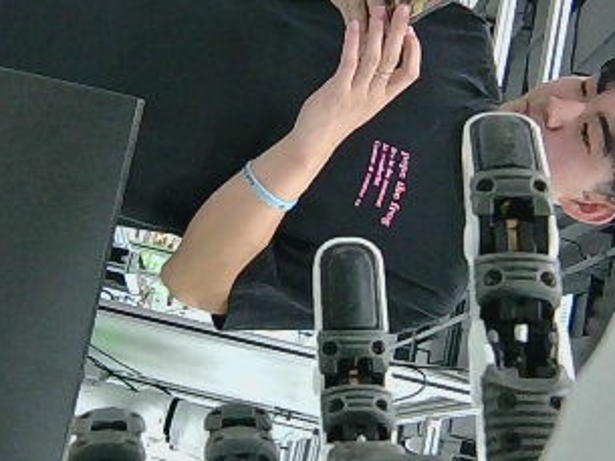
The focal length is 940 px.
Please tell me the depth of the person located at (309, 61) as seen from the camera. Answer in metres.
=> 1.249
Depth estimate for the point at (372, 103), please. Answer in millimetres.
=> 1119
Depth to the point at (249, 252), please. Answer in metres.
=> 1.193
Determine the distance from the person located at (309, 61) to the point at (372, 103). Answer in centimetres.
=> 16.7
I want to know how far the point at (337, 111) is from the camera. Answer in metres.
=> 1.108
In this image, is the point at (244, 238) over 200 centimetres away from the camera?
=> No.
